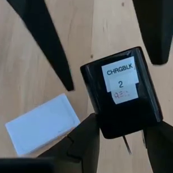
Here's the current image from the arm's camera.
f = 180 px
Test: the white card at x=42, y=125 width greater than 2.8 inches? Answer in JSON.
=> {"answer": false}
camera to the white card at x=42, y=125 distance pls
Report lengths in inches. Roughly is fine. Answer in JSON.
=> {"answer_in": 7}
